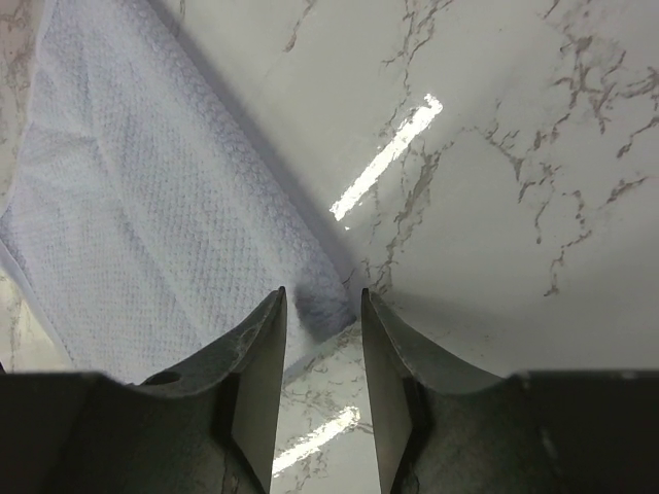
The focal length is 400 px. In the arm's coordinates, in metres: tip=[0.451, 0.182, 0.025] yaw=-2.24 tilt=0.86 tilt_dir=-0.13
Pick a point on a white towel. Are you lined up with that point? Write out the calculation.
White towel: pixel (149, 228)
Going straight down, the gripper lands at: (334, 298)
Gap right in the image ~ -0.112 m
Gap up in the image ~ 0.021 m
Image right, in the arm's axes = (cos(yaw), sin(yaw)) = (cos(-2.24), sin(-2.24)) = (-0.620, -0.784)
Image up, in the arm's axes = (-sin(yaw), cos(yaw)) = (0.784, -0.620)
Move = gap right * image right + gap up * image up = -0.112 * (-0.620, -0.784) + 0.021 * (0.784, -0.620) = (0.086, 0.075) m
New position = tip + move = (0.451, 0.182) + (0.086, 0.075) = (0.537, 0.257) m
Distance to move = sqrt(0.086**2 + 0.075**2) = 0.114 m
Lined up (within 0.02 m)? 0.114 >= 0.02, so no
